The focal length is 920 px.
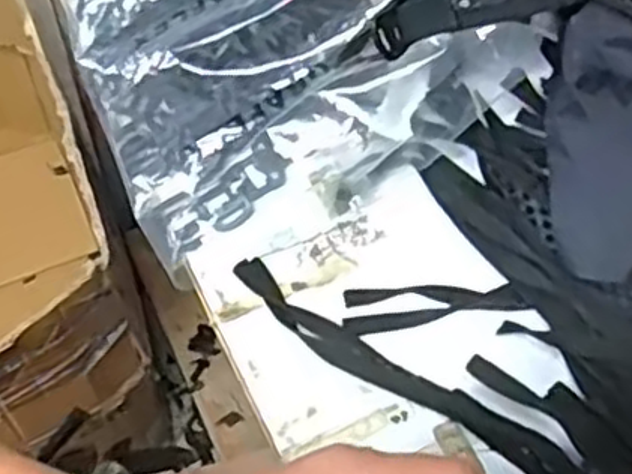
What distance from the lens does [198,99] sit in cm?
54.6

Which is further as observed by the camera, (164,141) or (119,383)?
(119,383)

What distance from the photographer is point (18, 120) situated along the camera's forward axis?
133.8 centimetres

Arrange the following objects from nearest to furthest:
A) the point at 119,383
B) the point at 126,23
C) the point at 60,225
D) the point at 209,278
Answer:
1. the point at 209,278
2. the point at 126,23
3. the point at 119,383
4. the point at 60,225

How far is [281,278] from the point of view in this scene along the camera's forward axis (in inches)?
20.60

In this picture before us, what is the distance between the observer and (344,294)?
0.52 metres

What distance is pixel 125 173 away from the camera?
1.804 ft

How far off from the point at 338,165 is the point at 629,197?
16.4 centimetres

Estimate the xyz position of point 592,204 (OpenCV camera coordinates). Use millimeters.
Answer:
(141, -17, 473)

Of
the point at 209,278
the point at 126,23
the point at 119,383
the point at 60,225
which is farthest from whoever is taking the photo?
the point at 60,225

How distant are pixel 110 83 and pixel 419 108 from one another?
191mm

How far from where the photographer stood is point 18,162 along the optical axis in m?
1.40

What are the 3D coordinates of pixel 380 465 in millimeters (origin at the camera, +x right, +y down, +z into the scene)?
(21, 74, 303)

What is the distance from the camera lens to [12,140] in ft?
4.50

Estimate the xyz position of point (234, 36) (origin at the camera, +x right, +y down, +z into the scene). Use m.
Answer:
(-0.051, -0.125, 0.567)

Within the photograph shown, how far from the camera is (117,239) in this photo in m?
1.15

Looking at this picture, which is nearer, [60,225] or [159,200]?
[159,200]

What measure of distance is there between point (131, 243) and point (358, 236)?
66.8cm

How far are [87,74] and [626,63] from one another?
0.32 m

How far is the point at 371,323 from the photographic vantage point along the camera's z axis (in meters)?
0.51

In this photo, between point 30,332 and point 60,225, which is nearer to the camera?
point 30,332

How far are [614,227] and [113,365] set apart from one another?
1.941 ft

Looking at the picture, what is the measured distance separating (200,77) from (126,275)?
63.4 cm
